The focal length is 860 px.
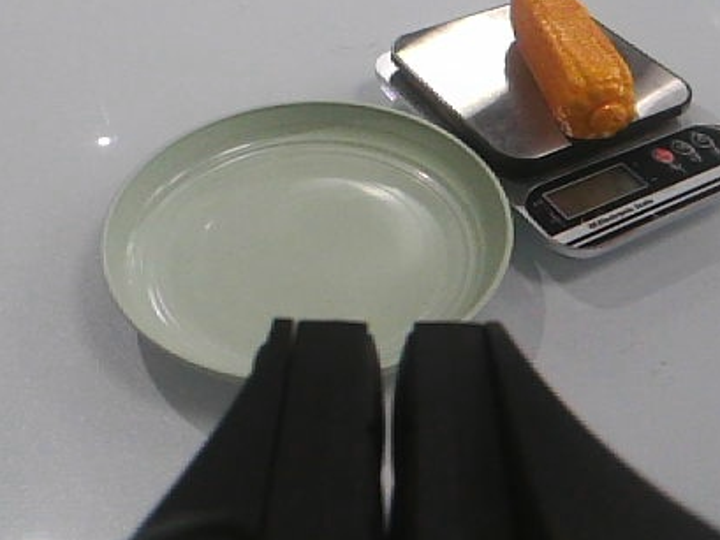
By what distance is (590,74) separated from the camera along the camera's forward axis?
1.398ft

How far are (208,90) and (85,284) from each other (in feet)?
0.58

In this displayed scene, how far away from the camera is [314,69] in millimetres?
572

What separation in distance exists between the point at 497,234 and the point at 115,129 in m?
0.25

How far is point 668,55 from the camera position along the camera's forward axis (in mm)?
579

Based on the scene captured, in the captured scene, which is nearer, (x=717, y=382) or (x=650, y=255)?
(x=717, y=382)

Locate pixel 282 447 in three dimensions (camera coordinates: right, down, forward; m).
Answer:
(-0.008, 0.018, 0.089)

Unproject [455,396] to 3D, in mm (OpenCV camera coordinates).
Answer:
(11, 14, 99)

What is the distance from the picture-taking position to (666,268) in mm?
439

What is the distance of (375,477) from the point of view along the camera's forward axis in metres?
0.09

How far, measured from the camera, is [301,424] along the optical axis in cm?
9.3

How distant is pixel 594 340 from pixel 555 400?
12.80 inches

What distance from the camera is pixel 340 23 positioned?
615mm

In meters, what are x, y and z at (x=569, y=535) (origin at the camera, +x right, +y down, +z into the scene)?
(0.017, 0.021, 0.073)

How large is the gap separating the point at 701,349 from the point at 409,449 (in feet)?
1.14

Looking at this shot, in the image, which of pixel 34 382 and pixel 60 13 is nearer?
pixel 34 382

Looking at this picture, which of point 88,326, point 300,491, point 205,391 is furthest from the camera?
point 88,326

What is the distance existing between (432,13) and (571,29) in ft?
0.62

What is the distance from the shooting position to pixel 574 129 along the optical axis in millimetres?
438

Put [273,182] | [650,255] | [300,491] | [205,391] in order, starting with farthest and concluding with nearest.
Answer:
[273,182], [650,255], [205,391], [300,491]

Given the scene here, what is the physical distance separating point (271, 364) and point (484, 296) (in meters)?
0.29

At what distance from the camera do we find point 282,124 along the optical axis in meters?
0.49

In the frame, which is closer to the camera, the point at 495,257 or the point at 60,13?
the point at 495,257
